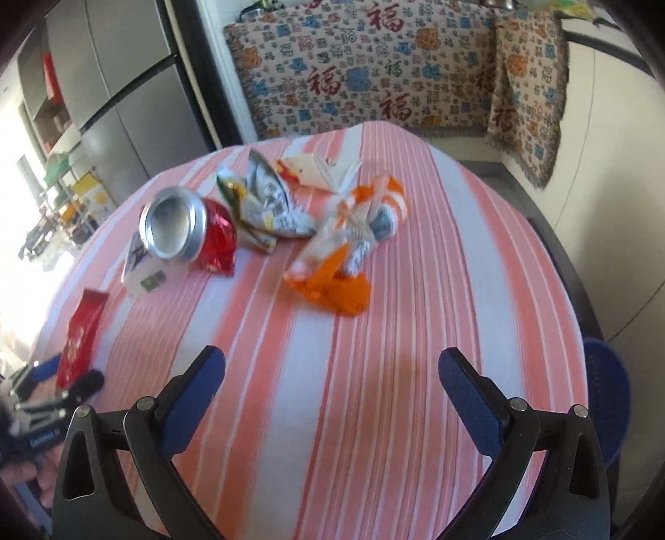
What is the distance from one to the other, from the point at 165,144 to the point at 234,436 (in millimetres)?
1191

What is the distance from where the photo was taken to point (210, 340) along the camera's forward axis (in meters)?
0.161

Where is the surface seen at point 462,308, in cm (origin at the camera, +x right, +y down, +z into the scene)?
(8.2, 2.4, 14.7)

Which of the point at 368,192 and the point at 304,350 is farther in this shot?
the point at 368,192

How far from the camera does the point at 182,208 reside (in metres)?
0.159

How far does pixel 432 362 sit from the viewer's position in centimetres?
13.0

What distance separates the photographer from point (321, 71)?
69.7 centimetres

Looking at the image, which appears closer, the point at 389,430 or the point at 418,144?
the point at 389,430

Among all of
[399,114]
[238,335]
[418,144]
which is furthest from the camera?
[399,114]

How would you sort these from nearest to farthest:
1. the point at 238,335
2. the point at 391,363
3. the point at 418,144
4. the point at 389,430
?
the point at 389,430 → the point at 391,363 → the point at 238,335 → the point at 418,144

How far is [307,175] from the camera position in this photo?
25.7 cm

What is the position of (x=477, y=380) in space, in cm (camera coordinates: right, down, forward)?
(5.1, 3.9, 7.5)

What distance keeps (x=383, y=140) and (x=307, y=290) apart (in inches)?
9.69

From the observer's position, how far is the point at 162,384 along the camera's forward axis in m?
0.142

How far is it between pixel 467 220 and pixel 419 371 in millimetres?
133

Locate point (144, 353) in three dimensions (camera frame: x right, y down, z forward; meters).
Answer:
(-0.153, 0.067, 0.161)

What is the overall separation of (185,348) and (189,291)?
0.055 m

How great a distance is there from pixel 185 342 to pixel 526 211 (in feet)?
3.716

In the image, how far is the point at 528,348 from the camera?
12.0 centimetres

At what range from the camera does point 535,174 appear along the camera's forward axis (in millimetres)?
629

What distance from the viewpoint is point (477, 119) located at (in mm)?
762

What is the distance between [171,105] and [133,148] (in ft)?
1.089

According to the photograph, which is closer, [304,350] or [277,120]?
[304,350]
